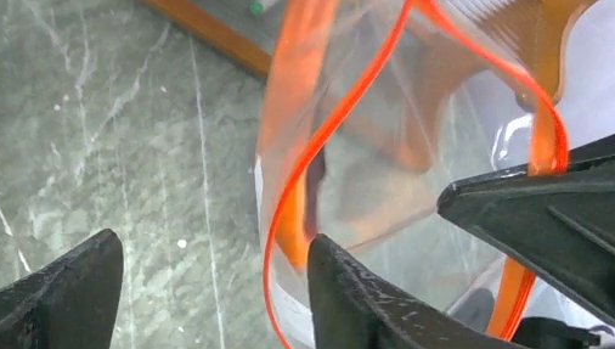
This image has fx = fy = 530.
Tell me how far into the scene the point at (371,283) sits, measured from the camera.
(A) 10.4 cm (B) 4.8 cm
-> A
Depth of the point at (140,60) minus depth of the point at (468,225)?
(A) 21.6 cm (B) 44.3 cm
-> A
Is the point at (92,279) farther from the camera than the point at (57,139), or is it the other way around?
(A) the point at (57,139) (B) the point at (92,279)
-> A
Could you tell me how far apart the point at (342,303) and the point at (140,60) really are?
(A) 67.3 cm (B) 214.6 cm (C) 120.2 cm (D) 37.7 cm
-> D
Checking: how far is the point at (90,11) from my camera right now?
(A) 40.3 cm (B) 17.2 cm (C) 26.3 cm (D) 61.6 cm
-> A
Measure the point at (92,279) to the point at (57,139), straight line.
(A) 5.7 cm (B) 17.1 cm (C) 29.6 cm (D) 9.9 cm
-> C
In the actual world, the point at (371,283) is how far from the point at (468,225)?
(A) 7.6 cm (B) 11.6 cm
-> B
